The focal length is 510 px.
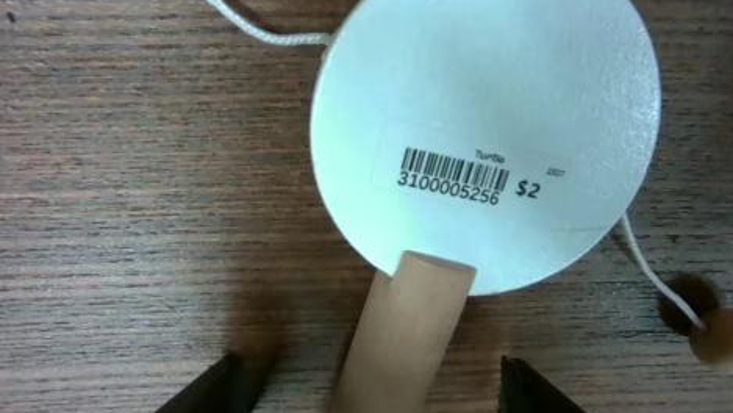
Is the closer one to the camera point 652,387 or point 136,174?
point 136,174

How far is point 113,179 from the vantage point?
0.081 meters

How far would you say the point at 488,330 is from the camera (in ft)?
0.314

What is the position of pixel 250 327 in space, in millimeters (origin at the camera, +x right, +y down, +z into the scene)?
(-21, 22, 93)

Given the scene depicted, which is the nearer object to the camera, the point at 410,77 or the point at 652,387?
the point at 410,77

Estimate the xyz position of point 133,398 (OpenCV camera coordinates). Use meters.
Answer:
(-0.045, 0.037, 0.098)

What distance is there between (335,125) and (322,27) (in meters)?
0.015

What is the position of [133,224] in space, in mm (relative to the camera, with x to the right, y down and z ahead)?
(-38, 3, 84)

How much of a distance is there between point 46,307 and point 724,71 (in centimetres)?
12.0

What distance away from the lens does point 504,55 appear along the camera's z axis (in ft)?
0.220

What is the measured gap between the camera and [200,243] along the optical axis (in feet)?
0.281

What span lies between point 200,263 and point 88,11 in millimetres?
42

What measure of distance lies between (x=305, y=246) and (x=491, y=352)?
42 mm

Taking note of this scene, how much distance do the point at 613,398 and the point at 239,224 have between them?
0.274ft

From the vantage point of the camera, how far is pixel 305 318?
9.3 cm

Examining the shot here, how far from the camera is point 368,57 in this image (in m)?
0.066

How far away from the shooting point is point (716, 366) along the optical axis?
9.2cm

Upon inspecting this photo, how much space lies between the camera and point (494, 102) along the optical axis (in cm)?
6.9

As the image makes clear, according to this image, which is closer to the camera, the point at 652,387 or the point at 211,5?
the point at 211,5

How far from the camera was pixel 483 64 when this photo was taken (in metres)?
0.067

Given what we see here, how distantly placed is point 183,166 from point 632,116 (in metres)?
0.068
